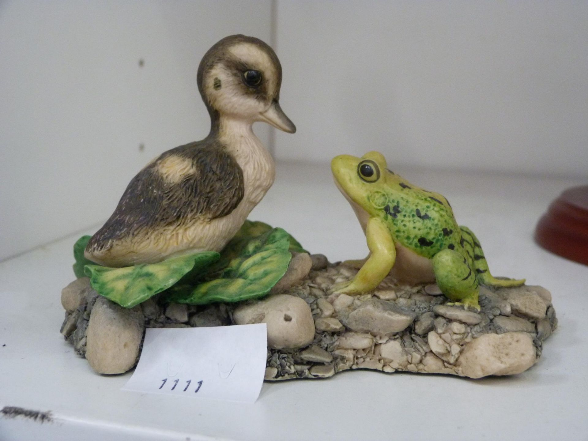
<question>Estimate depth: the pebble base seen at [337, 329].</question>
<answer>29.5 cm</answer>
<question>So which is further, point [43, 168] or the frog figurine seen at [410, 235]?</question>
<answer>Point [43, 168]</answer>
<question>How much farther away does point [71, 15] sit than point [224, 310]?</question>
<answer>9.7 cm</answer>
